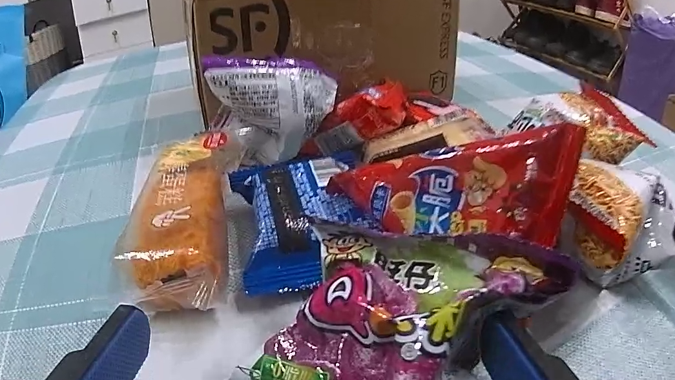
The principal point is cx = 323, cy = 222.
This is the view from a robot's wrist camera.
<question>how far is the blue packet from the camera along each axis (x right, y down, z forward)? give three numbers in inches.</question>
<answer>(-0.6, 0.0, 8.6)</answer>
